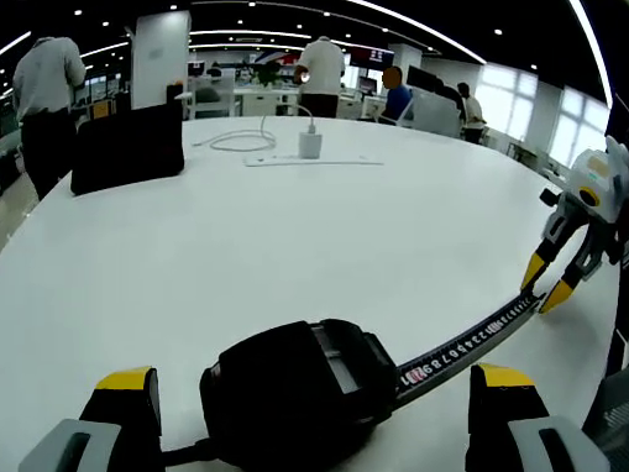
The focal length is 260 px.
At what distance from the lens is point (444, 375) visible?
14.8 centimetres

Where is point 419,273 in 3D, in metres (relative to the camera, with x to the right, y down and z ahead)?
(0.106, 0.038, 0.249)

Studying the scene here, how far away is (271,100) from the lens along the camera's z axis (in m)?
2.961

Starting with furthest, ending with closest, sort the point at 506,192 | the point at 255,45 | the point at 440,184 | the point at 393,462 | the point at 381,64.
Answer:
the point at 255,45 > the point at 381,64 > the point at 506,192 > the point at 440,184 > the point at 393,462

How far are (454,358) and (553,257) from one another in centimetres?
18.5

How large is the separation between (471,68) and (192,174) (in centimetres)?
679.7

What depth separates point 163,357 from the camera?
144mm

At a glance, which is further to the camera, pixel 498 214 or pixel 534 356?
pixel 498 214

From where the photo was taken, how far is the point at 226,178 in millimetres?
393

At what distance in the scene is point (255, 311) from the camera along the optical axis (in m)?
0.191

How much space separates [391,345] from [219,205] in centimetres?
25.6

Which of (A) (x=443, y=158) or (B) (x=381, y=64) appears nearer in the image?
(A) (x=443, y=158)

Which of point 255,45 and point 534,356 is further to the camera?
point 255,45

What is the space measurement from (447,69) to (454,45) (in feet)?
4.097

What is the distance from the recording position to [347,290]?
22.0cm

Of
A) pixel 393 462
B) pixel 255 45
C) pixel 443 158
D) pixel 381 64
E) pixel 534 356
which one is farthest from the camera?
pixel 255 45

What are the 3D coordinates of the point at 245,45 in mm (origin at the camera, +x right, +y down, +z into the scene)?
(-1682, -4496, 4849)

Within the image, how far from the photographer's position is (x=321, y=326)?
90 mm

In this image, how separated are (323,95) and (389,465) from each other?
3163mm

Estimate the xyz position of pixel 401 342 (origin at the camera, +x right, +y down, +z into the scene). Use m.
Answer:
(0.064, 0.080, 0.178)

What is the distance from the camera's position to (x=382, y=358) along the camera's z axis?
0.088 metres

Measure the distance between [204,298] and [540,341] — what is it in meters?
0.319

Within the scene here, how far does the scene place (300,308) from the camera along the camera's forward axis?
0.199m
